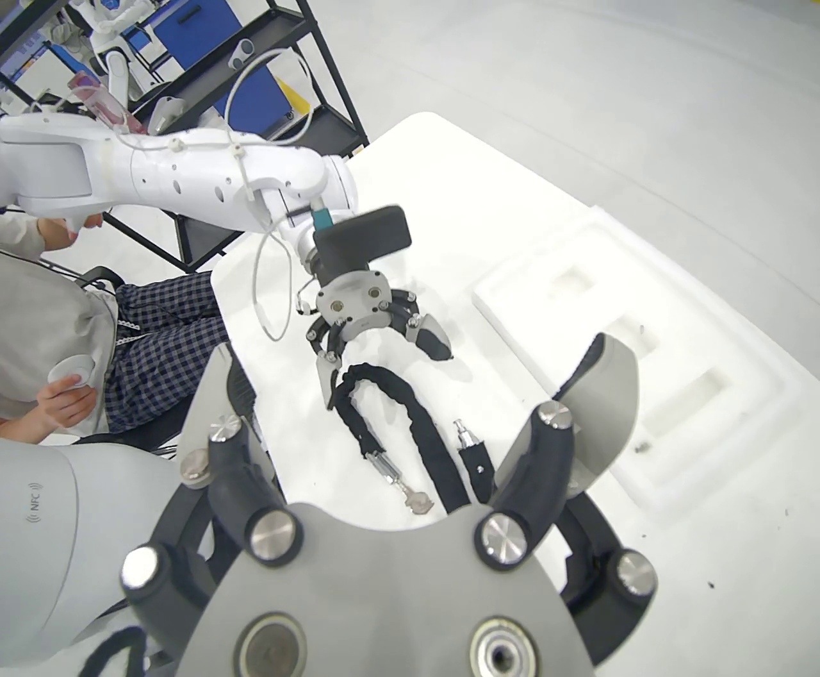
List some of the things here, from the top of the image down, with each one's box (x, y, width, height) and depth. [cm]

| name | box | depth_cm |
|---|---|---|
| blue storage bin | [123, 27, 28, 25] | 286.3 |
| white foam tray | [473, 208, 330, 300] | 29.0 |
| black chair | [74, 266, 119, 187] | 70.6 |
| black fabric chain lock | [333, 363, 137, 151] | 36.0 |
| silver key | [395, 479, 39, 36] | 36.3 |

